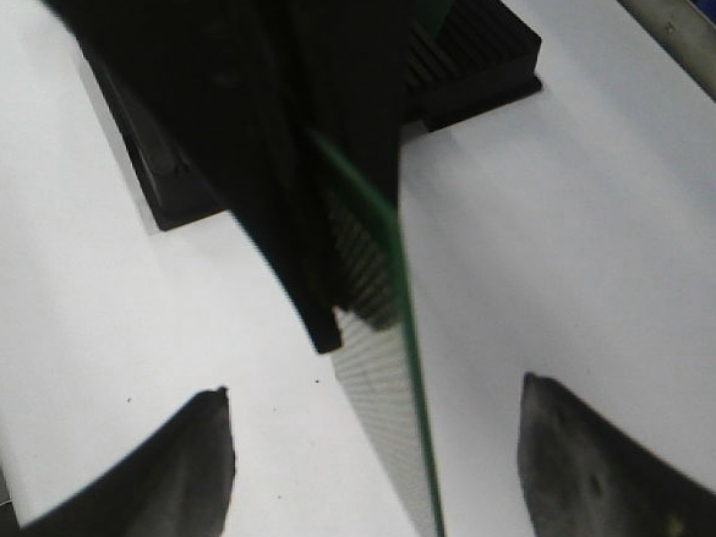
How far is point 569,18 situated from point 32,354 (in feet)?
1.345

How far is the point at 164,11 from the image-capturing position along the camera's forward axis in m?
0.064

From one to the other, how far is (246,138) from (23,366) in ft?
0.877

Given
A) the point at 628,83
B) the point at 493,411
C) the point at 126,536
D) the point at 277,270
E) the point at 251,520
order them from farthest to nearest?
the point at 628,83
the point at 493,411
the point at 251,520
the point at 277,270
the point at 126,536

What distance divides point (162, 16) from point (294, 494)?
0.820 feet

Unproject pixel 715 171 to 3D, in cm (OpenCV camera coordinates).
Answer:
(23.2, -6.3, 38.6)

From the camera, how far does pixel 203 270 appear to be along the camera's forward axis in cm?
32.2

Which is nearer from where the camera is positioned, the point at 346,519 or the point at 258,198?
the point at 258,198

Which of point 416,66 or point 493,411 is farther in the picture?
point 416,66

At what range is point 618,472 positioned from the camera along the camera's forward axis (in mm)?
80

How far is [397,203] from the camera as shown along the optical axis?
0.084m

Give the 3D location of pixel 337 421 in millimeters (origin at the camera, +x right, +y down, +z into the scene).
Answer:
(-10, 75, 294)

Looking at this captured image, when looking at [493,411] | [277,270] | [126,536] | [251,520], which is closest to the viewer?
[126,536]

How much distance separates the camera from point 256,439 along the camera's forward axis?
28.6 cm

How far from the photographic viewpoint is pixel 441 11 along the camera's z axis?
36.5 centimetres

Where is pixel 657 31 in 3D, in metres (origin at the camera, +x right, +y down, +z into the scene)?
(0.220, -0.174, 0.437)

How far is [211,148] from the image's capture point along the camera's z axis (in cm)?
7.5

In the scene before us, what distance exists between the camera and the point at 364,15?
0.227 feet

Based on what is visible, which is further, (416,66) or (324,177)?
(416,66)

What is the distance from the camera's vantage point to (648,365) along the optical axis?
323 mm

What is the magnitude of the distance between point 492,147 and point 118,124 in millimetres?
224

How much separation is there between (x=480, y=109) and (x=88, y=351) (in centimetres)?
27.0

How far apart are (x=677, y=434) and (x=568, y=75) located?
24.4 cm
